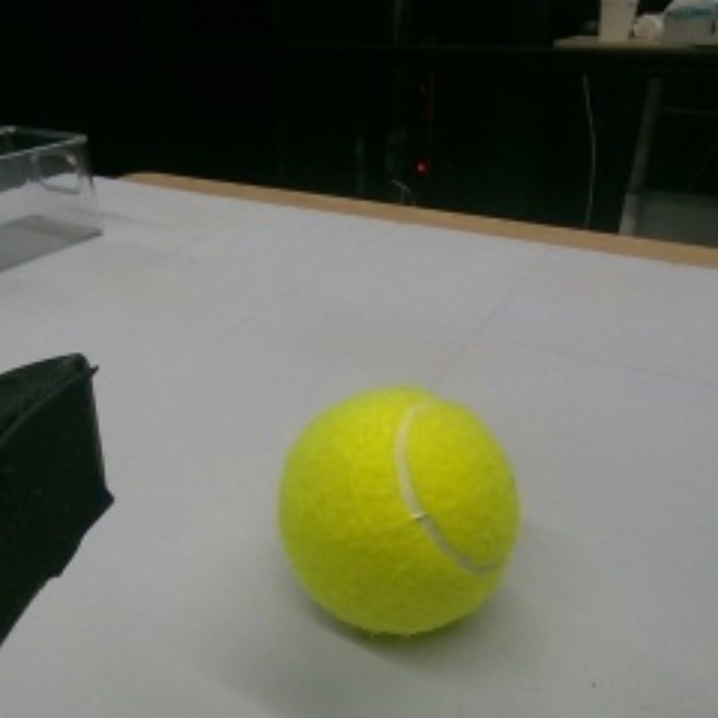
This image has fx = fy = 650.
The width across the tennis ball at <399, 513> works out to 62 mm.
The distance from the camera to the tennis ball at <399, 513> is 151 mm.
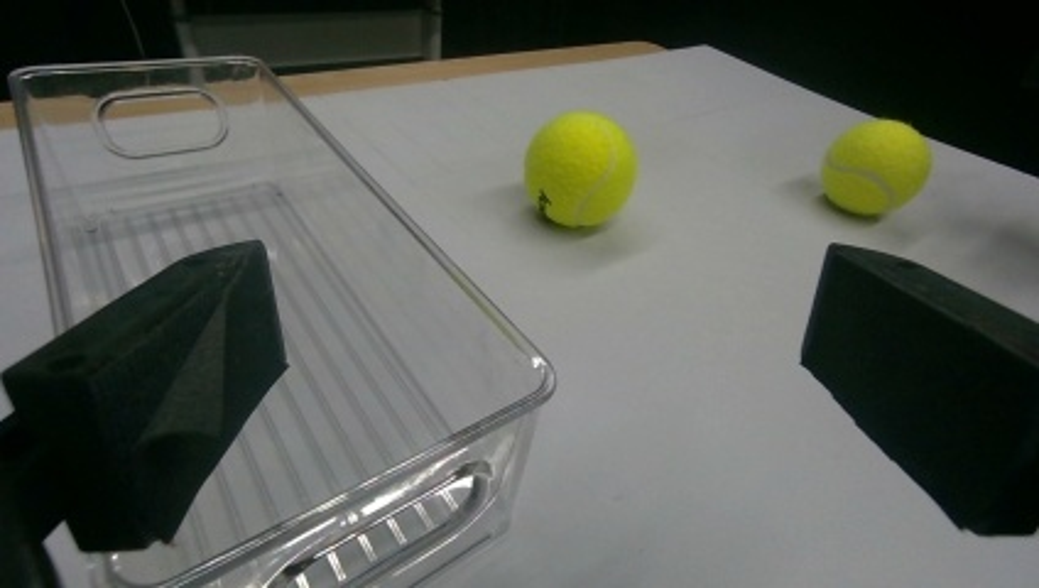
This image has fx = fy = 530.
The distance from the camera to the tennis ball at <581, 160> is 288 mm.
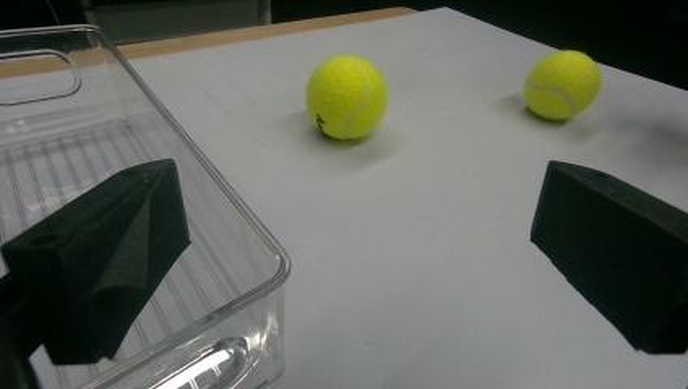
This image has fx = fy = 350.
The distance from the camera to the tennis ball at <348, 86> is 261 mm.
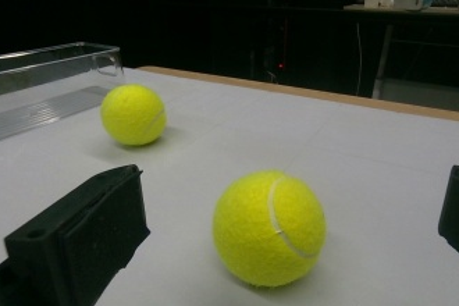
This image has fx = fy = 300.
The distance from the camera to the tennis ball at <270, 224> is 149 mm.
